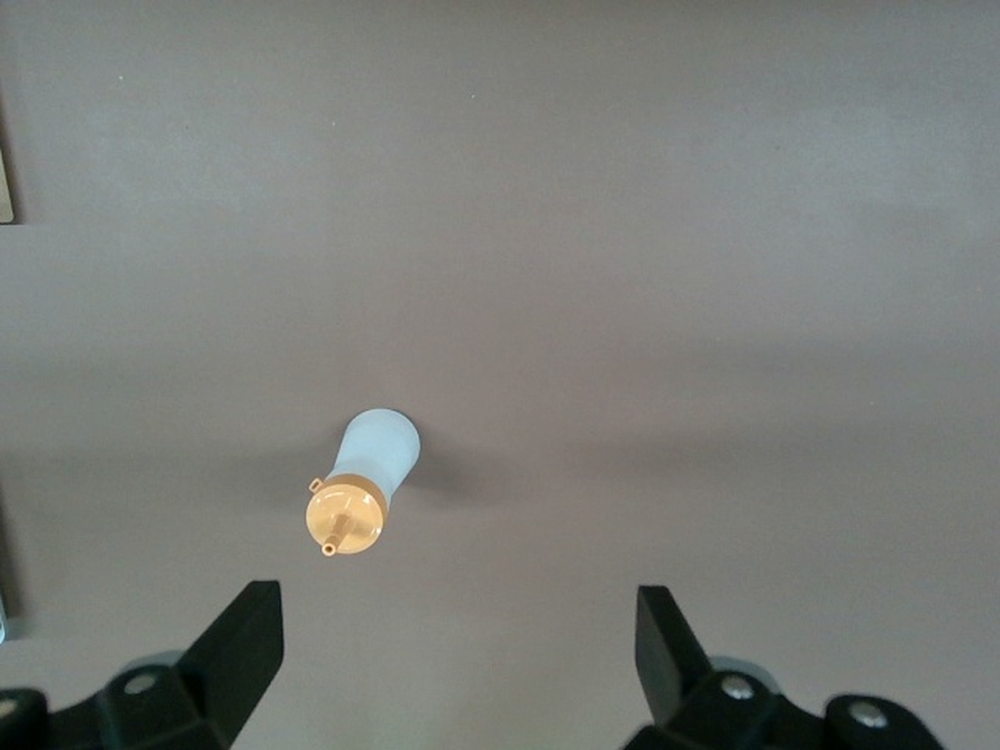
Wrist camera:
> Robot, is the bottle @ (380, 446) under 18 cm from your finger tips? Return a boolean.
false
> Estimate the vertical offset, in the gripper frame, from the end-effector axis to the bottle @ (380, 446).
down 3.5 cm
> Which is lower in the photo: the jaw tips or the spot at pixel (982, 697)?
the spot at pixel (982, 697)
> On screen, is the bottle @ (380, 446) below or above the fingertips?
above
